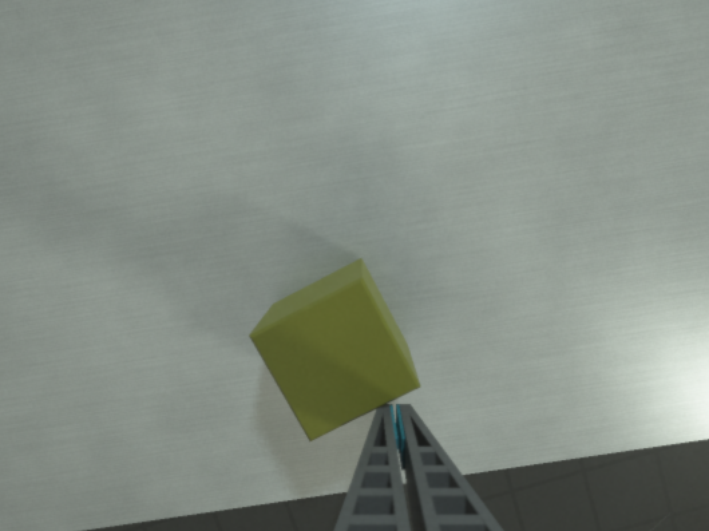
Report the depth value at the point at (x=43, y=59).
[A] 144 mm [B] 821 mm [C] 460 mm [D] 258 mm
A
Let me know the depth of the cube at (x=335, y=351).
[A] 238 mm [B] 33 mm [C] 123 mm [D] 64 mm
C
Compute the depth of the point at (x=14, y=443) in camera coordinates.
[A] 169 mm [B] 608 mm [C] 321 mm
A
Camera distance of the point at (x=55, y=32)?
[A] 284 mm [B] 1121 mm [C] 564 mm [D] 143 mm
D
Range to the point at (x=444, y=206)?
[A] 151 mm [B] 76 mm [C] 302 mm
A
